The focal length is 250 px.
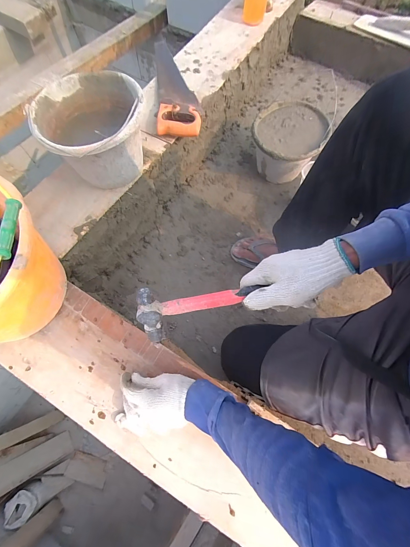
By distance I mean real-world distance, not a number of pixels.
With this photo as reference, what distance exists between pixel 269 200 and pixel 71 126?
636 mm

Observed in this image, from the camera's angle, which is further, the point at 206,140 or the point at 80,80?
the point at 206,140

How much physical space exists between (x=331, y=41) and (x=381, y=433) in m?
1.41

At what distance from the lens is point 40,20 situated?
1.25 metres

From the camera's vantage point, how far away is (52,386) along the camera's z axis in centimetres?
47.8

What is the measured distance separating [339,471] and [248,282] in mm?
241

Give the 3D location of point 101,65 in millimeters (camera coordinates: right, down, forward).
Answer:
(-491, -976, 1189)

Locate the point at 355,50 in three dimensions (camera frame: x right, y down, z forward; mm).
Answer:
(620, -921, 1064)

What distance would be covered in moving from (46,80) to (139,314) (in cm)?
132.0

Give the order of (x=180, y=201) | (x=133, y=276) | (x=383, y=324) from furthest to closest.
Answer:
(x=180, y=201)
(x=133, y=276)
(x=383, y=324)

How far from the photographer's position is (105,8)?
1366 millimetres

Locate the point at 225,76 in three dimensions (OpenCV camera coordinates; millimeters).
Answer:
(64, -616, 796)

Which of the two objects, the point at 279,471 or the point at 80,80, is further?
the point at 80,80

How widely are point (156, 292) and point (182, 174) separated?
405 millimetres

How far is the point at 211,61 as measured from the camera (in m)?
0.81

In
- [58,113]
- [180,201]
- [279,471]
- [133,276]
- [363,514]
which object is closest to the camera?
[363,514]

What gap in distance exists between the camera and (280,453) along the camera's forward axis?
0.994ft

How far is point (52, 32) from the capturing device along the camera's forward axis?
1.50 m

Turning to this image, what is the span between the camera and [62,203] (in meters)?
0.62

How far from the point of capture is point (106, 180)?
583 millimetres

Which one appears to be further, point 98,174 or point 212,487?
point 98,174

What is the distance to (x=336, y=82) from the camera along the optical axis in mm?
1126

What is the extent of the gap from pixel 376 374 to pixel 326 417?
0.13 metres
